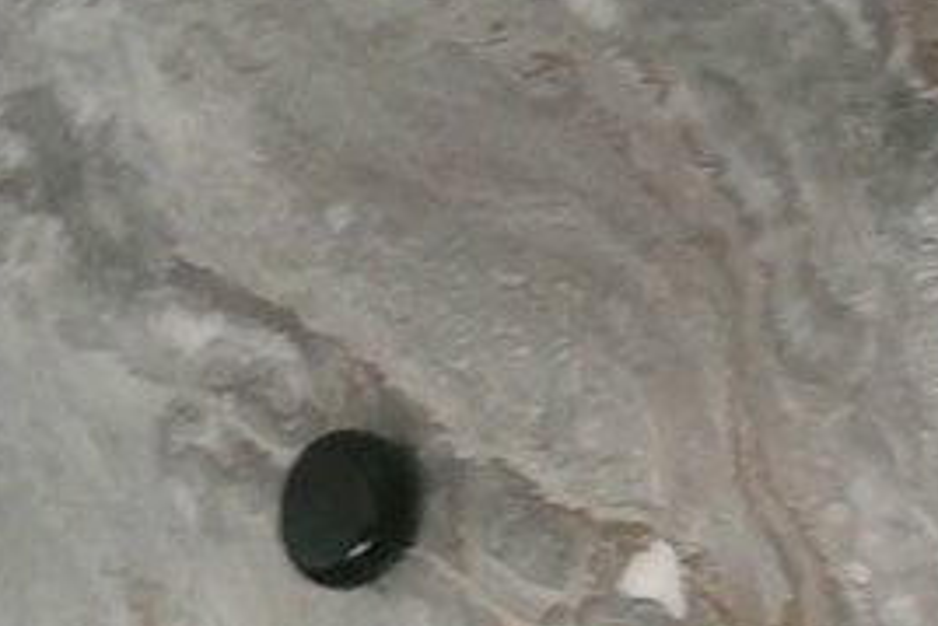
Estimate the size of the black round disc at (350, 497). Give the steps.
Real span ≈ 4.6 cm
Opposite edges: (350, 431), (350, 585)
Span in pixels = 585 − 431 = 154 px
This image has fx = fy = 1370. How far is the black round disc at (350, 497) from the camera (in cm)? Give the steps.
Depth = focal length × real span ÷ span in pixels = 1370 × 4.6 ÷ 154 = 40.9 cm
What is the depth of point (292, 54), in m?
0.502
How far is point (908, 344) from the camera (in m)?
0.331
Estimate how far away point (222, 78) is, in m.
0.525
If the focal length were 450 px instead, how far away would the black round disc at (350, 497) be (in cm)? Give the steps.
Depth = focal length × real span ÷ span in pixels = 450 × 4.6 ÷ 154 = 13.4 cm
